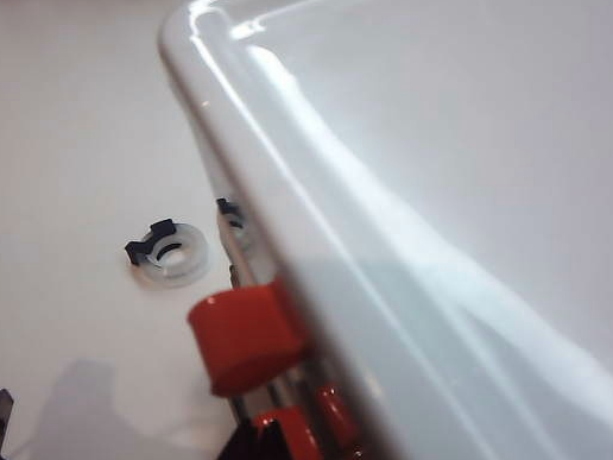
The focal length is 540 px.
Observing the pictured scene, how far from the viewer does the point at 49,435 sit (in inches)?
12.53

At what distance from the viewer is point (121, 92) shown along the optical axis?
568 mm

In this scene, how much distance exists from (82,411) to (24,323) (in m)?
0.088

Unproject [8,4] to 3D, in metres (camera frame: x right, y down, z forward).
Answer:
(-0.407, -0.309, 0.747)

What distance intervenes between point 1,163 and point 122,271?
0.653ft

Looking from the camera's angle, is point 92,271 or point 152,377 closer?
point 152,377

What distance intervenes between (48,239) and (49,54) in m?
0.313

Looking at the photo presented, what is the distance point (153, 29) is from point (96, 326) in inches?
16.69

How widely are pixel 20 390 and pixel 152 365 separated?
0.082 metres

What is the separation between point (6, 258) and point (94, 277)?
0.259ft

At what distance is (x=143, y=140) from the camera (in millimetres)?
507

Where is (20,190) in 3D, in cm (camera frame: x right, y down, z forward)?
(-24.7, -3.4, 47.3)

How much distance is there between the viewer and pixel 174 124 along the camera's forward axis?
52.1 cm

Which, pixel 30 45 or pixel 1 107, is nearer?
pixel 1 107

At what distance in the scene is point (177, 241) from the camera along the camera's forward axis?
41.1 centimetres

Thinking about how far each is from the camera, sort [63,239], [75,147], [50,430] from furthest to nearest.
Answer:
[75,147] → [63,239] → [50,430]

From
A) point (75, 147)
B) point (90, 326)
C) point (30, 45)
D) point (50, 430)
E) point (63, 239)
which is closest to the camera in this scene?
point (50, 430)

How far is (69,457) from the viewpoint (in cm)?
30.8

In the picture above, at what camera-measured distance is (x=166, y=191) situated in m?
0.455

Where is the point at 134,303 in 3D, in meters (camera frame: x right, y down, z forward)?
(-0.120, 0.051, 0.379)

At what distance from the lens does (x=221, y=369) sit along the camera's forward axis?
0.258 feet

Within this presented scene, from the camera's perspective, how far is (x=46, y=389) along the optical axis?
33.9cm

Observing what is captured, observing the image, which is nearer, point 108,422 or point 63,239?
point 108,422
